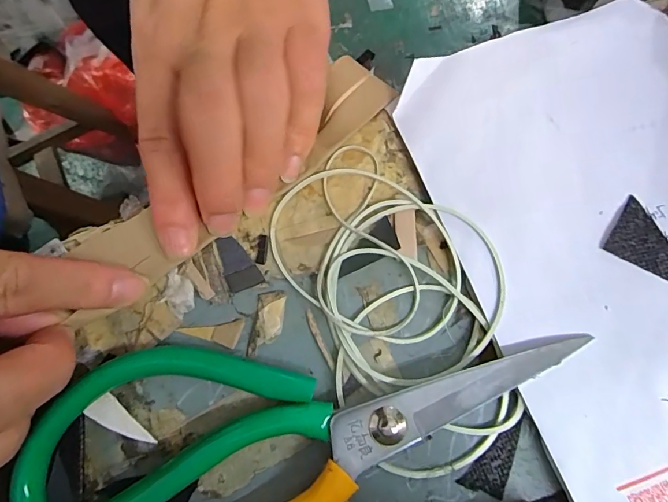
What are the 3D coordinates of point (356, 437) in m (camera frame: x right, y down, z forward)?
(0.007, 0.060, 0.139)

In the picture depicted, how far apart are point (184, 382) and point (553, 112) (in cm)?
17.5

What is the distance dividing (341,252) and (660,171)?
4.83 inches

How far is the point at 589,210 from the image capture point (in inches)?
6.22

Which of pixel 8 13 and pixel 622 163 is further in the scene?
pixel 8 13

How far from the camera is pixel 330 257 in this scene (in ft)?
0.531

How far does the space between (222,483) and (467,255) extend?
0.386 feet

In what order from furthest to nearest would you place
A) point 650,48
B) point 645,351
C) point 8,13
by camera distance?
point 8,13 → point 650,48 → point 645,351

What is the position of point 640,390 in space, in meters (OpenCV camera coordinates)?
(0.101, 0.046, 0.142)

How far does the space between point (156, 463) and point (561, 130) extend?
0.194 meters

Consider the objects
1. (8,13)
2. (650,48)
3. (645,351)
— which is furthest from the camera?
(8,13)

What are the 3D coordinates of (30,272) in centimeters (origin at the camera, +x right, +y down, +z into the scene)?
(-9.1, 0.7, 12.9)

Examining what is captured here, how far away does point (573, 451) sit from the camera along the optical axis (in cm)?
13.8

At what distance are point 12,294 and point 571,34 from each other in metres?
0.230

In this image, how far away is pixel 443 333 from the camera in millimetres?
158

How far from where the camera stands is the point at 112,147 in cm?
92.3

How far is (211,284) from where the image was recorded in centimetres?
16.0

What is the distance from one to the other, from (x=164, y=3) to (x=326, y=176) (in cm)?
8.4

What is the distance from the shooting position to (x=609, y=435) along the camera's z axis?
139 mm

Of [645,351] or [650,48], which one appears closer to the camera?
[645,351]

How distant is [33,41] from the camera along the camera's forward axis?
0.992m

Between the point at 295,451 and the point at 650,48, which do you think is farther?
the point at 650,48

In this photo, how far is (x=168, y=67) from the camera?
15.4 cm
